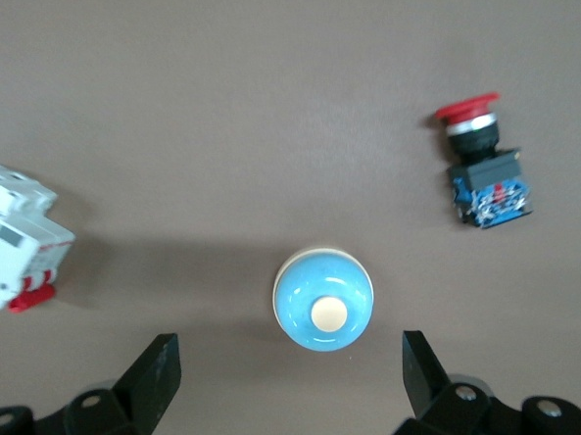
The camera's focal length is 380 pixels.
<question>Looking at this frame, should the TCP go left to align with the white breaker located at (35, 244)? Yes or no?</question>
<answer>yes</answer>
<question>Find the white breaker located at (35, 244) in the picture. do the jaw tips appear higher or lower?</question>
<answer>lower</answer>
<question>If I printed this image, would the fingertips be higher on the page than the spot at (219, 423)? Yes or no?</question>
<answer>yes</answer>
